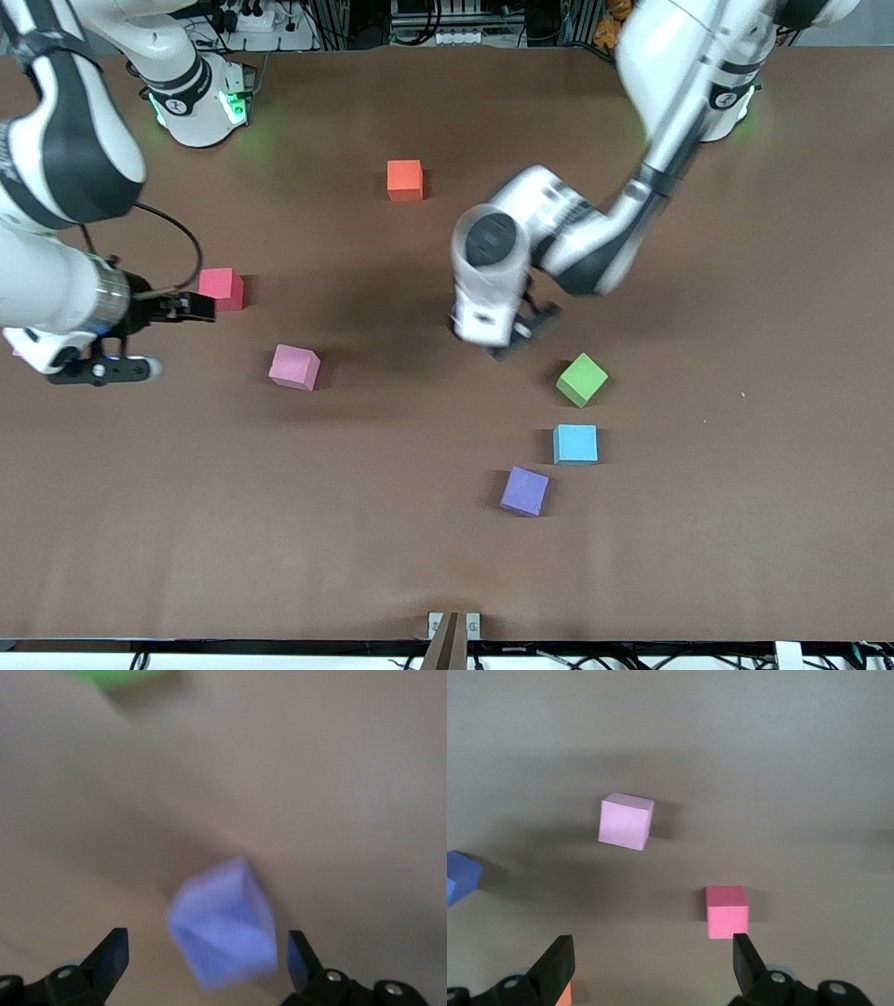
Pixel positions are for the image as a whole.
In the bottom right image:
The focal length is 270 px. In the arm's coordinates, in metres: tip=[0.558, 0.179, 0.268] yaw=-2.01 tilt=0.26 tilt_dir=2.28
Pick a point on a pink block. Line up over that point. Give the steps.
Pink block: at (627, 820)
Where the gripper would land: (682, 816)
Offset right in the picture: about -0.070 m
Offset up in the picture: about 0.010 m
Picture right, in the arm's axes = (cos(yaw), sin(yaw)) = (cos(-2.01), sin(-2.01)) = (-0.425, -0.905)
Picture up, in the arm's axes = (-sin(yaw), cos(yaw)) = (0.905, -0.425)
Move = offset right * picture right + offset up * picture up = -0.070 * (-0.425, -0.905) + 0.010 * (0.905, -0.425) = (0.039, 0.059) m
New position = tip + move = (0.558, 0.179) + (0.039, 0.059) = (0.597, 0.238) m
Distance to move = sqrt(0.039^2 + 0.059^2) = 0.071 m
Already lined up (within 0.02 m)? 0.071 >= 0.02, so no
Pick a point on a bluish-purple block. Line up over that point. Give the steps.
Bluish-purple block: at (461, 878)
Where the gripper would land: (682, 816)
Offset right in the picture: about -0.353 m
Offset up in the picture: about -0.092 m
Picture right, in the arm's axes = (cos(yaw), sin(yaw)) = (cos(-2.01), sin(-2.01)) = (-0.425, -0.905)
Picture up, in the arm's axes = (-sin(yaw), cos(yaw)) = (0.905, -0.425)
Move = offset right * picture right + offset up * picture up = -0.353 * (-0.425, -0.905) + (-0.092) * (0.905, -0.425) = (0.067, 0.359) m
New position = tip + move = (0.558, 0.179) + (0.067, 0.359) = (0.625, 0.538) m
Distance to move = sqrt(0.067^2 + 0.359^2) = 0.365 m
Already lined up (within 0.02 m)? 0.365 >= 0.02, so no
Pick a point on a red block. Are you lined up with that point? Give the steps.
Red block: at (727, 912)
Where the gripper would land: (682, 816)
Offset right in the picture: about 0.071 m
Offset up in the picture: about -0.130 m
Picture right, in the arm's axes = (cos(yaw), sin(yaw)) = (cos(-2.01), sin(-2.01)) = (-0.425, -0.905)
Picture up, in the arm's axes = (-sin(yaw), cos(yaw)) = (0.905, -0.425)
Move = offset right * picture right + offset up * picture up = 0.071 * (-0.425, -0.905) + (-0.130) * (0.905, -0.425) = (-0.148, -0.009) m
New position = tip + move = (0.558, 0.179) + (-0.148, -0.009) = (0.410, 0.170) m
Distance to move = sqrt((-0.148)^2 + (-0.009)^2) = 0.148 m
Lined up (within 0.02 m)? 0.148 >= 0.02, so no
